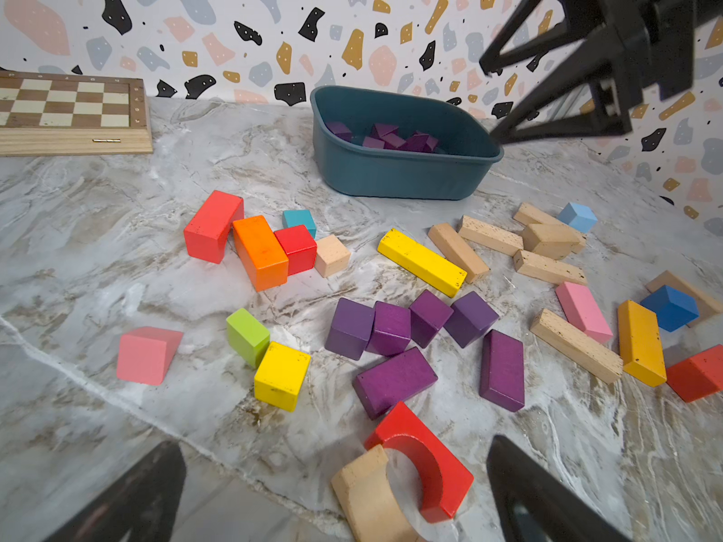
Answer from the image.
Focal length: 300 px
<question>the depth at the red arch block near [428, 459]?</question>
<answer>18.7 cm</answer>
<question>Measure how far point [666, 311] and the red arch block near [428, 459] are from each other.</question>
<answer>33.5 cm</answer>
<question>How far from the camera would you say point [666, 311] is?</question>
<answer>35.3 cm</answer>
<question>Compute the depth of point [411, 66] in camera coordinates.</question>
<answer>60.1 cm</answer>
<question>Estimate the distance from the camera to point [677, 352].</question>
<answer>34.7 cm</answer>
<question>What's the z-distance of point [584, 124] from the camera?</question>
<answer>22.2 cm</answer>
<question>How far into the scene is point [115, 49], counting from the camera?</question>
<answer>40.4 cm</answer>
